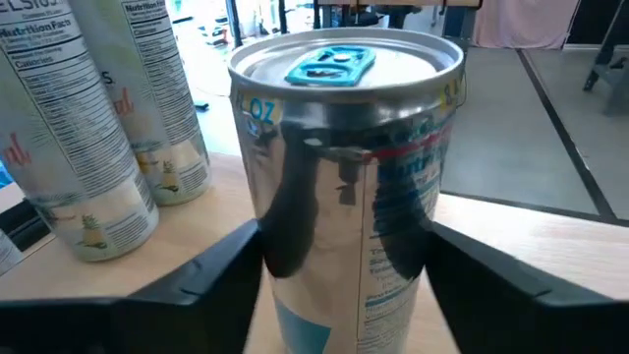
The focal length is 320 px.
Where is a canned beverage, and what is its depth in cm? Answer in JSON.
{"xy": [346, 91], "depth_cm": 5.9}
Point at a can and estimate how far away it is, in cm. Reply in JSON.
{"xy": [66, 155], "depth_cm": 15.7}
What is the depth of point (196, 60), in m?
3.986
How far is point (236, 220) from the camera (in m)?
0.225
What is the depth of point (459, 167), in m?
2.014
